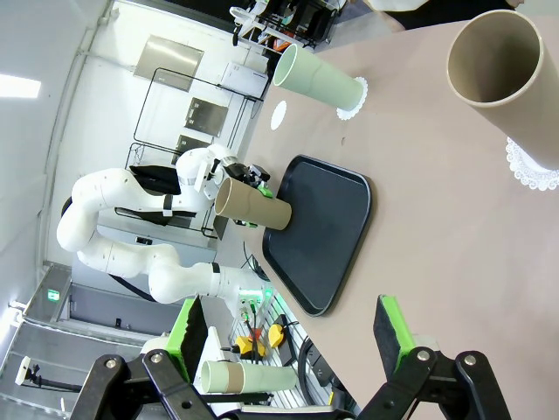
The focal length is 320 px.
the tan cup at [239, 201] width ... 0.067 meters
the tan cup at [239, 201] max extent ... 0.172 meters
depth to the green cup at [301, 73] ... 0.509 meters
